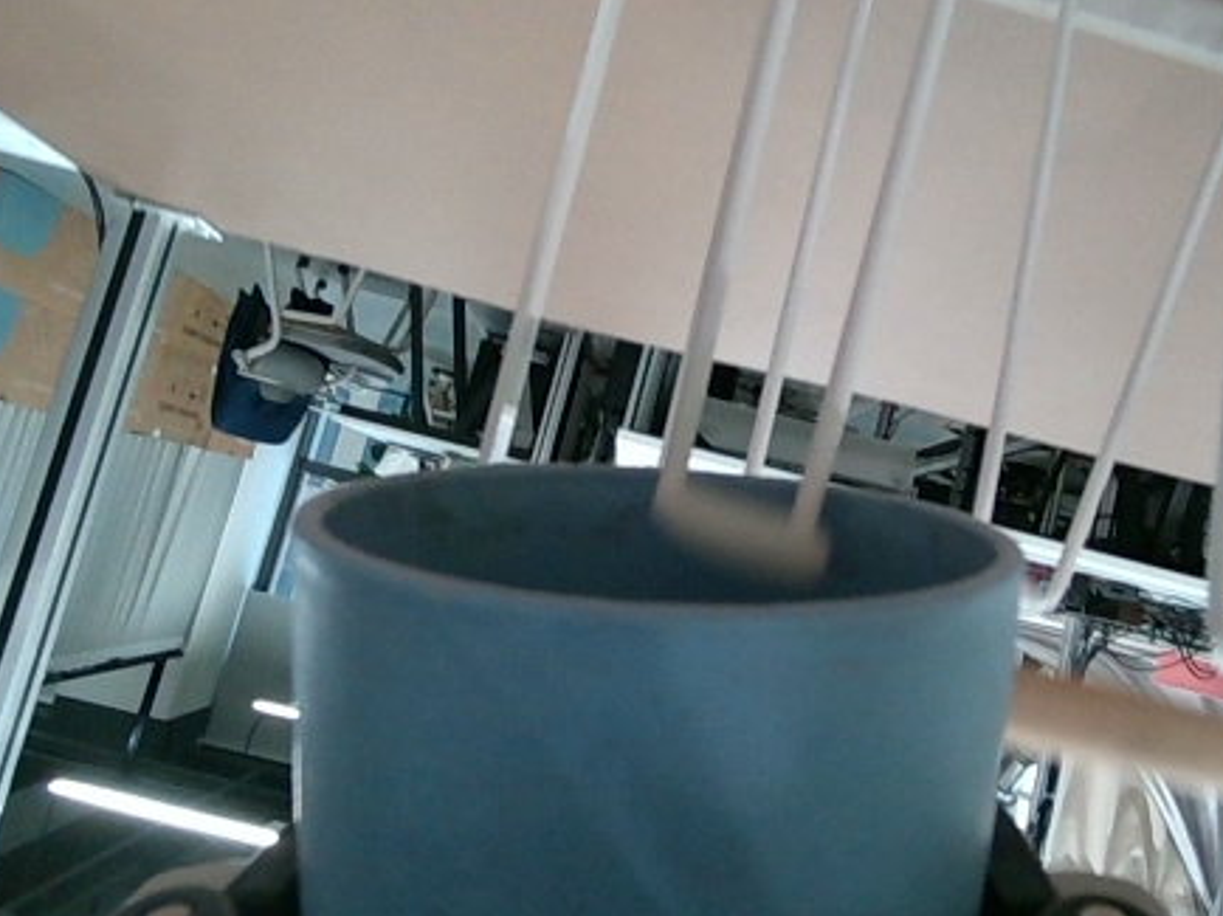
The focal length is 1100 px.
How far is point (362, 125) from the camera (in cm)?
51.8
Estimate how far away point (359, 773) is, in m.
0.096
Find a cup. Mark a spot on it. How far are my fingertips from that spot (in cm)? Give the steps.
Where the fingertips would meet: pixel (664, 825), depth ≈ 16.4 cm
Cup: pixel (641, 810), depth ≈ 8.9 cm
Ahead = object depth − fingertip depth = 8.9 − 16.4 = -7.5 cm
Right of the fingertips ≈ 0.3 cm
Down from the fingertips ≈ -3.0 cm
Distance = √(ahead² + right² + down²) = √((-7.5)² + 0.3² + (-3.0)²) = 8.1 cm
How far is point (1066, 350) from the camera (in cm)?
60.4
